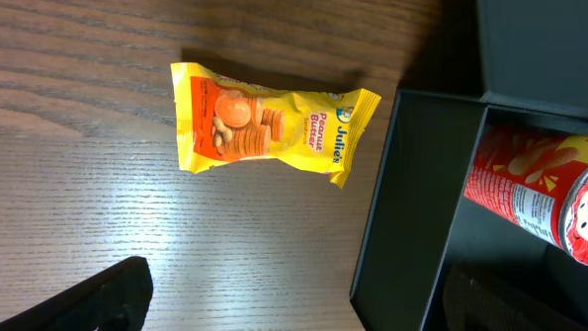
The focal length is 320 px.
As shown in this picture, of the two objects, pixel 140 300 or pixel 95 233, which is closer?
pixel 140 300

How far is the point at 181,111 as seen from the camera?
0.188 m

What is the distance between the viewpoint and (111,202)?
20.9cm

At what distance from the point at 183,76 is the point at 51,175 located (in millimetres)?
104

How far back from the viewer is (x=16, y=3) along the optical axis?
0.167 metres

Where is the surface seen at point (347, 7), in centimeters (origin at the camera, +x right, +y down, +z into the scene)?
(3.5, -10.3, 20.6)

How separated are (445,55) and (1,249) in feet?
1.069

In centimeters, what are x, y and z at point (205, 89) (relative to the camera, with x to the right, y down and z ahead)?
(-5.0, -4.3, 18.1)

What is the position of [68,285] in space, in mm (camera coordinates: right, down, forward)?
(-155, 82, 220)

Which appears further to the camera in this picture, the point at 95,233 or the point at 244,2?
the point at 95,233

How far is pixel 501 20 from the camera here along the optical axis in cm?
16.3

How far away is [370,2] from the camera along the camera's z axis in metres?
0.208

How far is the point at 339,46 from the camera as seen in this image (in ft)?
0.697

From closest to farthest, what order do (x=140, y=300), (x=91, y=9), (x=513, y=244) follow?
(x=140, y=300), (x=91, y=9), (x=513, y=244)

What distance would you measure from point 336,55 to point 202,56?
8.7cm

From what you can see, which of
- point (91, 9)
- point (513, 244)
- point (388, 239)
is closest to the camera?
point (91, 9)

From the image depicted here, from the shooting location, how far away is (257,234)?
0.790 feet

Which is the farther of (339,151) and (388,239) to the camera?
(388,239)

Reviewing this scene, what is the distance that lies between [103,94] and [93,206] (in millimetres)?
74

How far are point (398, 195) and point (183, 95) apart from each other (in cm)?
15.5

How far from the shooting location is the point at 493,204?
0.696ft

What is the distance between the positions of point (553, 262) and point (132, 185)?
0.377 meters

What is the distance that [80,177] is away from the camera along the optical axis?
20.1 cm
